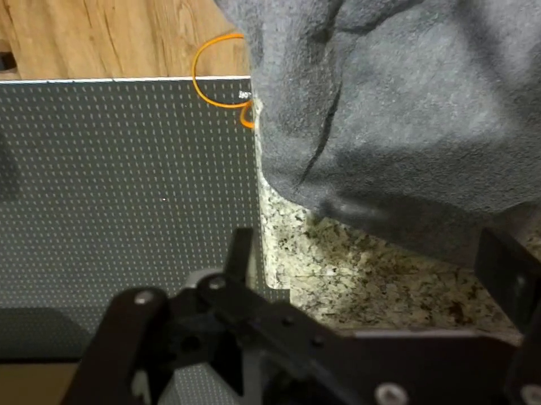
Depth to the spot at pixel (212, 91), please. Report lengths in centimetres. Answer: 125 cm
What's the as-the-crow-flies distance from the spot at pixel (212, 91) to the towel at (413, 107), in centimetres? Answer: 100 cm
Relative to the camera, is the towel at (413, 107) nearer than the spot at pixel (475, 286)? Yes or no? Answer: Yes
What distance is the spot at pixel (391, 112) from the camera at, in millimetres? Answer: 336 mm
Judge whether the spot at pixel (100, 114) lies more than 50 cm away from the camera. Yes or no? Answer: Yes
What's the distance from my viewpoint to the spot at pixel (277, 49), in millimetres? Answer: 263 mm
